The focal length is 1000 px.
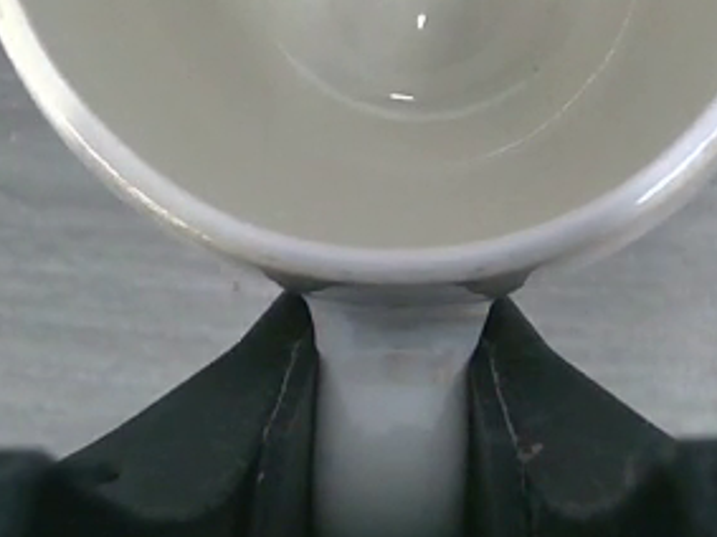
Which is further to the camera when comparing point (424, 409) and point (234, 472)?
point (424, 409)

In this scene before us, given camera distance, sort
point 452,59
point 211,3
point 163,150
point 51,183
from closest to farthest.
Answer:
point 163,150
point 211,3
point 452,59
point 51,183

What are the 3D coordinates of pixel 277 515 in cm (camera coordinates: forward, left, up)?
(9.4, 0.7, -2.2)

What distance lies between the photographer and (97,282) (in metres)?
0.23

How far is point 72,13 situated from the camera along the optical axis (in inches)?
4.07

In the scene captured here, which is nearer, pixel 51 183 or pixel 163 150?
pixel 163 150

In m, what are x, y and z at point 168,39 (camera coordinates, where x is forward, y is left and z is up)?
(0.123, 0.024, 0.028)

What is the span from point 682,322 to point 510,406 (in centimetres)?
14.0

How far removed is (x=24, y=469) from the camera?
0.139 feet

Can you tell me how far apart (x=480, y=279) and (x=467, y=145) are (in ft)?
0.17

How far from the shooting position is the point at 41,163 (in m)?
0.22

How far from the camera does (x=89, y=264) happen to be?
0.742 feet

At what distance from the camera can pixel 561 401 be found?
9.3 cm

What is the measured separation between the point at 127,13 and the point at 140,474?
0.06m

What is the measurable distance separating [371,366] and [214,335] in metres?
0.12

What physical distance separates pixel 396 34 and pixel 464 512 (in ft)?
0.27

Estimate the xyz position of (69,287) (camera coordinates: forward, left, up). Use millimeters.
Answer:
(227, 64, -4)

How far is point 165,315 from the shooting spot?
22.6cm

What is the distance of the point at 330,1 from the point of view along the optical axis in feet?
0.53

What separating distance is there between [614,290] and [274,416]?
0.469ft

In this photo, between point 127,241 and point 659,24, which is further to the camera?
point 127,241

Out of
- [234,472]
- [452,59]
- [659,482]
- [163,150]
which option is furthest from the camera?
[452,59]

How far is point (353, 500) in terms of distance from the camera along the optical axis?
0.361 feet
